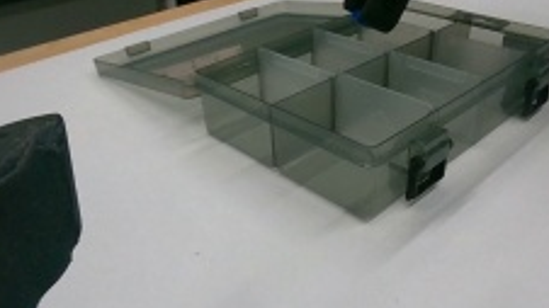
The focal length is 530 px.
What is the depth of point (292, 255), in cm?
22.6
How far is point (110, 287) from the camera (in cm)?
21.2
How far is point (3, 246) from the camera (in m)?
0.07
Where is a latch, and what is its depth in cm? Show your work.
Position in the image: (428, 149)
Opposite edges: (416, 197), (436, 129)
Apparent size = √((436 - 416)² + (197 - 129)²) = 71 px
Actual size ≈ 3.3 cm
Depth = focal length · actual size / apparent size = 530 · 3.3 / 71 = 24.6 cm
